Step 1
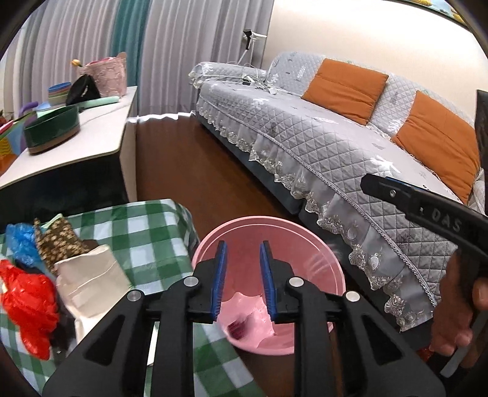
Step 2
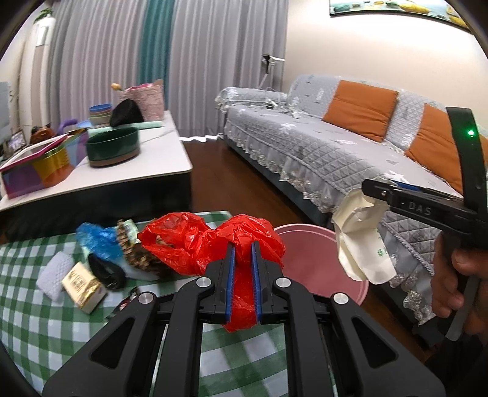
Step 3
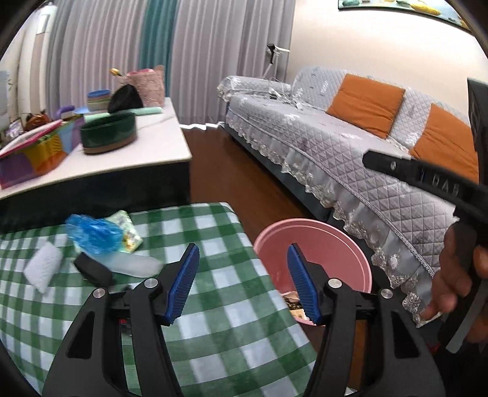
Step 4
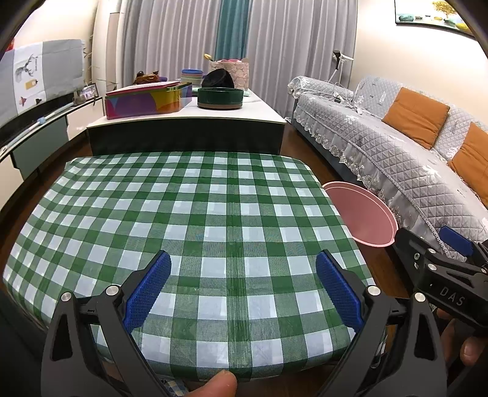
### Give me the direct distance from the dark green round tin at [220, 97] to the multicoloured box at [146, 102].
About 20.7 centimeters.

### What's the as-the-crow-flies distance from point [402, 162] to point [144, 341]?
Roughly 88.1 centimeters.

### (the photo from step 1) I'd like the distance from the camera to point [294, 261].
Maybe 37.2 centimeters.

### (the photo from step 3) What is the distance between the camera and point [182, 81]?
The camera is 161.6 centimeters from point [182, 81].

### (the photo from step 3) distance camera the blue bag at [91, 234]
Its depth is about 19.5 centimeters.

